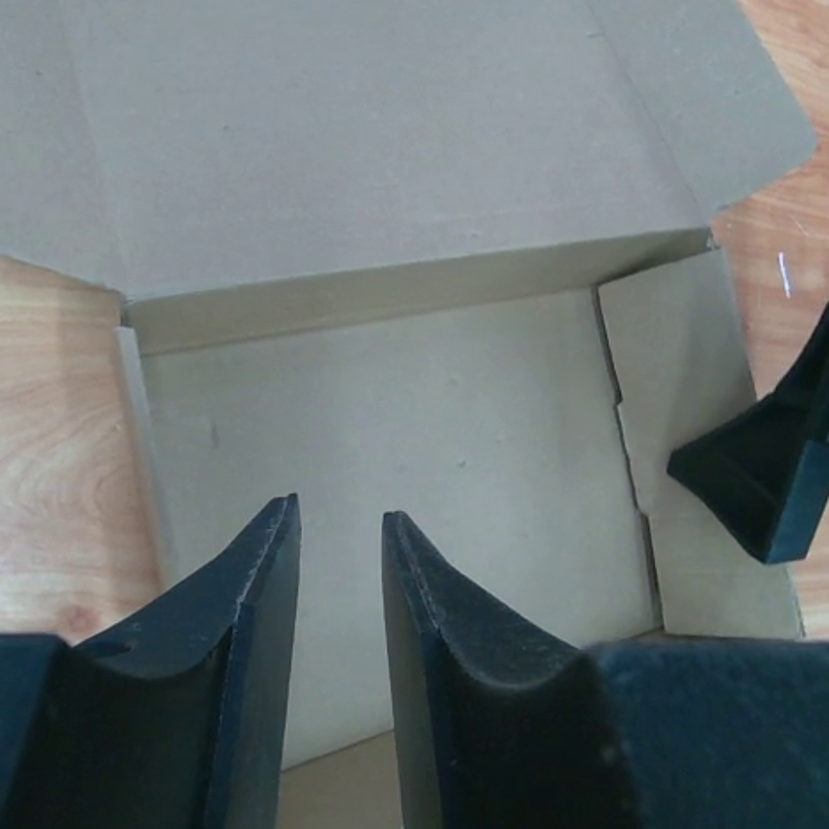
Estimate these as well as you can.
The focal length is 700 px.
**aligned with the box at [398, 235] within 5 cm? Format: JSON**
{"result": true}

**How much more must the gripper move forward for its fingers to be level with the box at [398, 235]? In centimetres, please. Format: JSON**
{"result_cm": 14.8}

